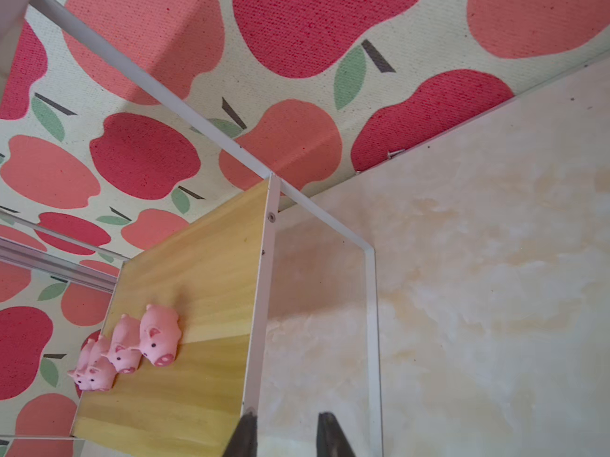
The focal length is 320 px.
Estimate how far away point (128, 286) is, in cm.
39.1
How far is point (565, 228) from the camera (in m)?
0.24
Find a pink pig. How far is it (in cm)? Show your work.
Position in the image: (160, 331)
Edges: (140, 334), (179, 337)
Apparent size = sqrt((179 - 140)^2 + (337 - 334)^2) = 39 px
Actual size: about 3.1 cm
Depth = focal length * actual size / apparent size = 320 * 3.1 / 39 = 25.4 cm
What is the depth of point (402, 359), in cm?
29.2
